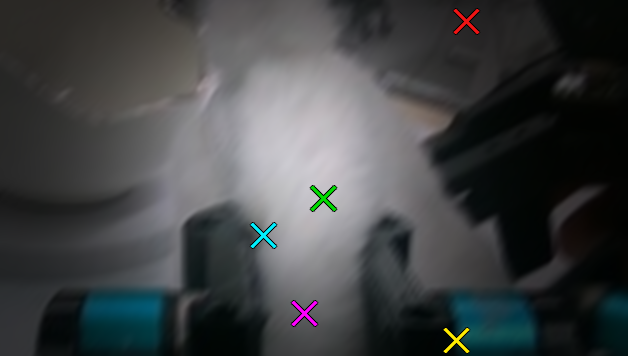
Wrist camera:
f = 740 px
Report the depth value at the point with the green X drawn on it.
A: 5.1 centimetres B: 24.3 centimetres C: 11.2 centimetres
C

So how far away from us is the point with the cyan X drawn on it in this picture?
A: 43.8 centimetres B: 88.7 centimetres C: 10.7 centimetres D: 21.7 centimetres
C

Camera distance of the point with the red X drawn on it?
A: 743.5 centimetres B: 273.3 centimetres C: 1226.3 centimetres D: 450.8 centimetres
D

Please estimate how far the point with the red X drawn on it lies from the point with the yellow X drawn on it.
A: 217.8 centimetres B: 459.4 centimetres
B

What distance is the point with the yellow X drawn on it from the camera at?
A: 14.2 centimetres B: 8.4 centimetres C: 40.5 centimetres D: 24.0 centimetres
B

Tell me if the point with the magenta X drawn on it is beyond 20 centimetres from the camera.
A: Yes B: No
B

